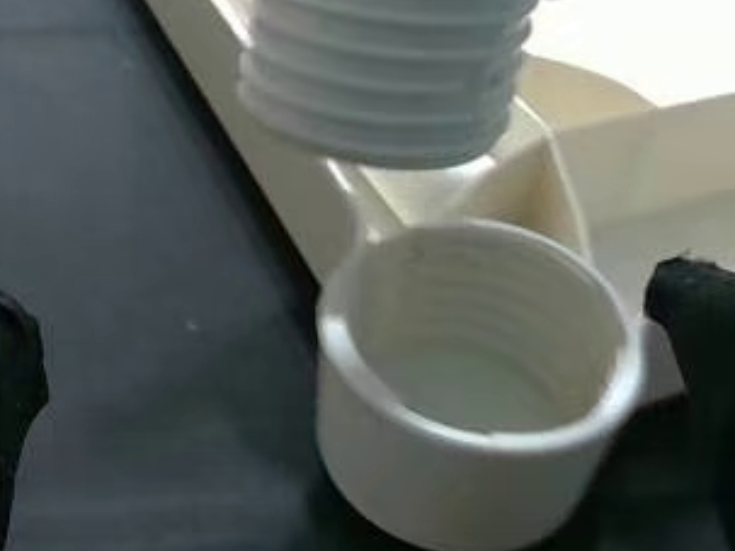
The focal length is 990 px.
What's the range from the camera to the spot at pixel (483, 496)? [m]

0.160

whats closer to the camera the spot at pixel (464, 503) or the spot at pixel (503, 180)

spot at pixel (464, 503)

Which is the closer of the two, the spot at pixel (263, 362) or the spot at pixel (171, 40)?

spot at pixel (263, 362)

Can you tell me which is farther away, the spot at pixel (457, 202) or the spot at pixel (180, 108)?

spot at pixel (180, 108)

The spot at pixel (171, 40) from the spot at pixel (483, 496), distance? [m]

0.181

